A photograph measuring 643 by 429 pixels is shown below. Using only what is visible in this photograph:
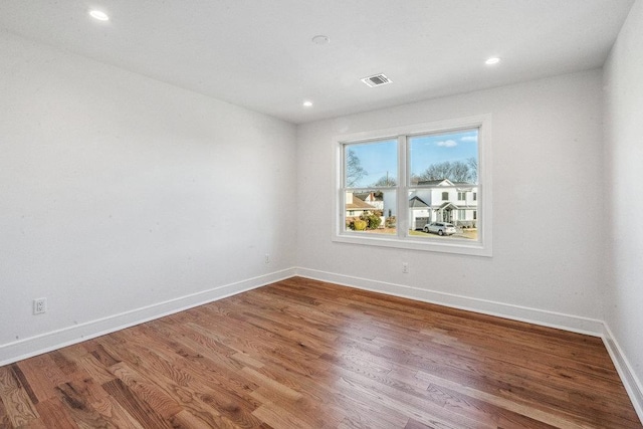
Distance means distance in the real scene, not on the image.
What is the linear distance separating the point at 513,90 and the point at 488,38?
112cm

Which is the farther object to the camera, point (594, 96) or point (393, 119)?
point (393, 119)

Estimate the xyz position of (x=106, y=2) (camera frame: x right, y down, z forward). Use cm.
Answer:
(-143, -141, 197)

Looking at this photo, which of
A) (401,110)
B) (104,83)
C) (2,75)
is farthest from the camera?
(401,110)

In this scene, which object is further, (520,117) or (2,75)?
(520,117)

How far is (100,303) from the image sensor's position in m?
2.80

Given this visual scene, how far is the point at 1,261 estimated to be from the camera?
90.0 inches

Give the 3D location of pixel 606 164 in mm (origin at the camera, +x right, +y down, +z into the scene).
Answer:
(2564, -452, 2662)

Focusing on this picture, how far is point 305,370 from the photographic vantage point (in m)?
2.21

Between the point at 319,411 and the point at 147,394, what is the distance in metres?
1.13

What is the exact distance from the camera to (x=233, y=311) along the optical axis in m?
3.38

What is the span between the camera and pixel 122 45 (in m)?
2.50

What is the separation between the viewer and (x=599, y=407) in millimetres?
1801

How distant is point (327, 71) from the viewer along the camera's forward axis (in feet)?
9.78

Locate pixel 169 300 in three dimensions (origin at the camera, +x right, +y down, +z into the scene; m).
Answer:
(-1.71, 0.97, 3.32)

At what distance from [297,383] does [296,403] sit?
0.67 feet

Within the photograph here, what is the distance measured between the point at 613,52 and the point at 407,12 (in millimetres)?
1828

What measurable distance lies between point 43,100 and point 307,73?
2297 mm

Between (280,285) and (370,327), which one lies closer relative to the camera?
(370,327)

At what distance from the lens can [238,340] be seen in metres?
2.69

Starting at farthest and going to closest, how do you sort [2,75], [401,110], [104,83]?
[401,110] > [104,83] > [2,75]

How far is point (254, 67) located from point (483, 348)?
3.31 m

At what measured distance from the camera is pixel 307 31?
7.48ft
